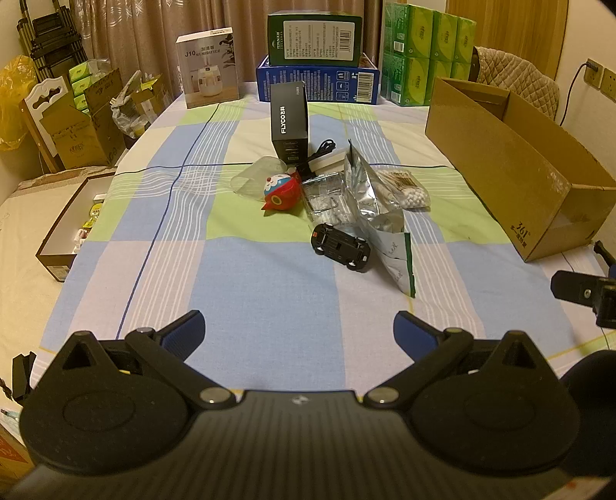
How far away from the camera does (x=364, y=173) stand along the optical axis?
30.2 centimetres

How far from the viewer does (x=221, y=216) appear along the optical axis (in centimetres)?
36.0

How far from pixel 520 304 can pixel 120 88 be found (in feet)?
5.306

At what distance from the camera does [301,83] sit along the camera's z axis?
0.315 m

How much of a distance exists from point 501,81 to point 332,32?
0.566 metres

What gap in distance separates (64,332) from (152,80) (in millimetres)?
1199

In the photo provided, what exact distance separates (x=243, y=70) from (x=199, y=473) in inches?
68.39

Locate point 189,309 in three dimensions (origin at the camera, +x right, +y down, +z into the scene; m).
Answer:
(-0.110, 0.064, 0.265)

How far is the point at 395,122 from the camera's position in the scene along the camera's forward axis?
545 mm

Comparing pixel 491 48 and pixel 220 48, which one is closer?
pixel 220 48

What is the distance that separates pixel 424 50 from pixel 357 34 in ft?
0.563

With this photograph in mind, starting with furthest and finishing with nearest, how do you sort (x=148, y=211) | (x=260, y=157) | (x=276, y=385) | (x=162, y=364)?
(x=260, y=157) → (x=148, y=211) → (x=276, y=385) → (x=162, y=364)

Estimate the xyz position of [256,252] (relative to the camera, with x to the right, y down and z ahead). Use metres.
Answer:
(-0.049, 0.009, 0.316)

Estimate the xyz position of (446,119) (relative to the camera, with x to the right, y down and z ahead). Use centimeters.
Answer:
(25.7, -21.8, 42.3)

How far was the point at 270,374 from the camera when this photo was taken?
223mm

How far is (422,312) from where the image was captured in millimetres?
259

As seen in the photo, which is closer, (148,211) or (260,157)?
(148,211)

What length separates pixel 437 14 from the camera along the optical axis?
44.7 centimetres

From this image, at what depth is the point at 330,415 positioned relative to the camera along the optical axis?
0.053 meters

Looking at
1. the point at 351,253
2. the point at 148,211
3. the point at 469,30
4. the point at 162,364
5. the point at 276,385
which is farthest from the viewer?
the point at 469,30

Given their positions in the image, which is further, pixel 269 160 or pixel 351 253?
pixel 269 160

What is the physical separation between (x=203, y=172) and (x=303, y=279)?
0.257 m

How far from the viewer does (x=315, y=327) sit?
9.98 inches
